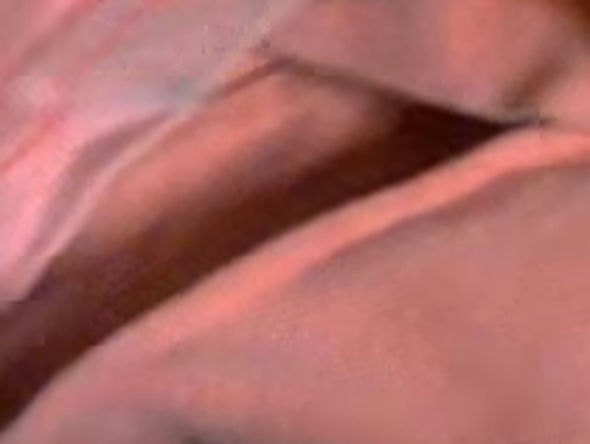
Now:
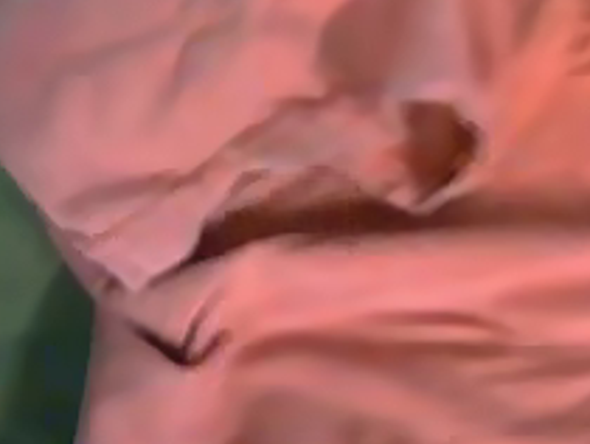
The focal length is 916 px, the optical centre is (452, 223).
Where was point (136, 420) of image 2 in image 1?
out of view
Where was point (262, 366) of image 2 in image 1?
out of view
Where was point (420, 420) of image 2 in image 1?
out of view
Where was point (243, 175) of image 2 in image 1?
out of view
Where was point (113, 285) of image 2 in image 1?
out of view
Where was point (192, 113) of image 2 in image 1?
out of view
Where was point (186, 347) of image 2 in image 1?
out of view
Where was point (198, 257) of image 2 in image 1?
out of view
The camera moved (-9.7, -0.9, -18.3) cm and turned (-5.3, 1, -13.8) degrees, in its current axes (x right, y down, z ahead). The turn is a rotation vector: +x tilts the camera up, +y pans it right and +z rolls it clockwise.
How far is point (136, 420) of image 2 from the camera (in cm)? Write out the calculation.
Match in image 1: out of view, so can't triangulate
Estimated depth: about 28.0 cm
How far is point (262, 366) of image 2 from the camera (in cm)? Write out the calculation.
Match in image 1: out of view, so can't triangulate
Estimated depth: about 28.3 cm
